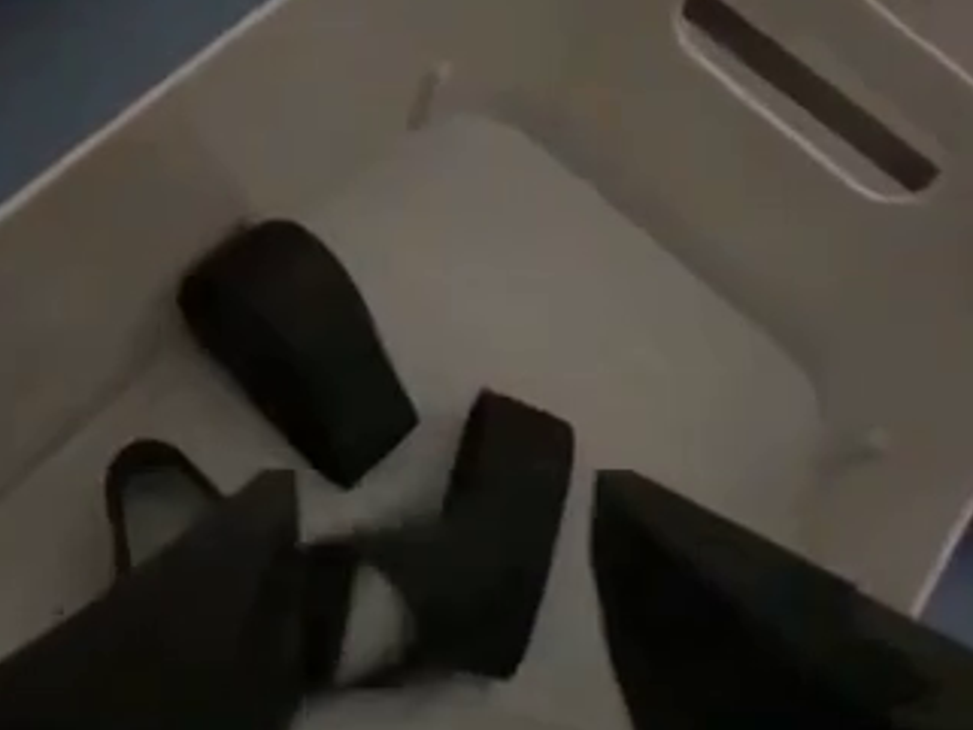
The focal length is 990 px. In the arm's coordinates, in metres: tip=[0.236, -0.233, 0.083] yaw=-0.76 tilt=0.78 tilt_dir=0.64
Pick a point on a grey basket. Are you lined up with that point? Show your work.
Grey basket: pixel (901, 277)
Going straight down, the gripper lands at: (360, 597)
Offset right in the image ≈ 0.108 m
Offset up in the image ≈ 0.064 m
Image right, in the arm's axes = (cos(yaw), sin(yaw)) = (cos(-0.76), sin(-0.76)) = (0.725, -0.689)
Image up, in the arm's axes = (-sin(yaw), cos(yaw)) = (0.689, 0.725)
Move = offset right × image right + offset up × image up = 0.108 × (0.725, -0.689) + 0.064 × (0.689, 0.725) = (0.122, -0.028) m
New position = tip + move = (0.236, -0.233) + (0.122, -0.028) = (0.358, -0.261) m
Length of the move = √(0.122² + (-0.028)²) = 0.125 m
Lined up (within 0.02 m)? 0.125 ≥ 0.02, so no
